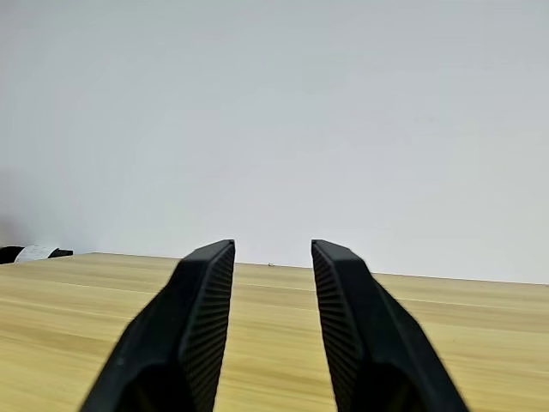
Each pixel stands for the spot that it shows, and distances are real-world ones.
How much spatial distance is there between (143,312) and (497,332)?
18.41 inches

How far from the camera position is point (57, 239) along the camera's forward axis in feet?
2.981

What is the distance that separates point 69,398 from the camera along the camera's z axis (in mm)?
221

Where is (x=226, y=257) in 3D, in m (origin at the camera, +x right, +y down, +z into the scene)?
(-0.016, 0.012, 0.086)

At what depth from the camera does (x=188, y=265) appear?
7.2 cm

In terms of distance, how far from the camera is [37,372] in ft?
0.835

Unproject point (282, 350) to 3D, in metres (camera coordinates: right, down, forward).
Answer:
(0.009, 0.150, 0.306)

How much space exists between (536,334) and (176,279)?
0.499 m

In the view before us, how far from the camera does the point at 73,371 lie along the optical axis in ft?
0.857

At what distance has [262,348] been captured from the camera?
31.2cm

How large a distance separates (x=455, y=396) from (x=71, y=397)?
11.74 inches

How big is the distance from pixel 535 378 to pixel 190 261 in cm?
37.0

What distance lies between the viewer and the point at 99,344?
31.6 cm

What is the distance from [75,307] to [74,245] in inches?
24.06

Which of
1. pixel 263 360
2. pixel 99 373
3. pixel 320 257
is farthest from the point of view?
pixel 263 360

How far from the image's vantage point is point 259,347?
314 millimetres

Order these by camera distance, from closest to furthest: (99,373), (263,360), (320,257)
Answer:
(99,373), (320,257), (263,360)

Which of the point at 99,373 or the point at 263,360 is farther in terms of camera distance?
the point at 263,360

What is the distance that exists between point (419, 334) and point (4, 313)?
571 mm

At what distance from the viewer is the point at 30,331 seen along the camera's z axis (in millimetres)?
340

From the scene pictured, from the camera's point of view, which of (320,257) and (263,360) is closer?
(320,257)

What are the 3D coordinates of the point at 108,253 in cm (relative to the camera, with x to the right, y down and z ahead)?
(-57.0, 10.7, 89.5)
